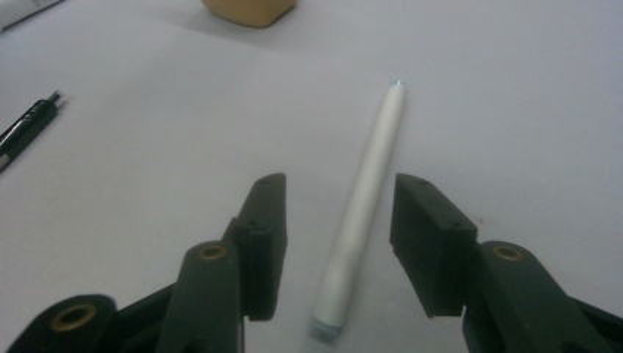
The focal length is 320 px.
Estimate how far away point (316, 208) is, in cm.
16.0
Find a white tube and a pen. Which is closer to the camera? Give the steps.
White tube: at (331, 300), depth ≈ 13.2 cm
Pen: at (18, 136), depth ≈ 19.1 cm
Depths: 13.2 < 19.1
Answer: white tube
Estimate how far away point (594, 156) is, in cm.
16.8
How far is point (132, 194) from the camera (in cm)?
17.1
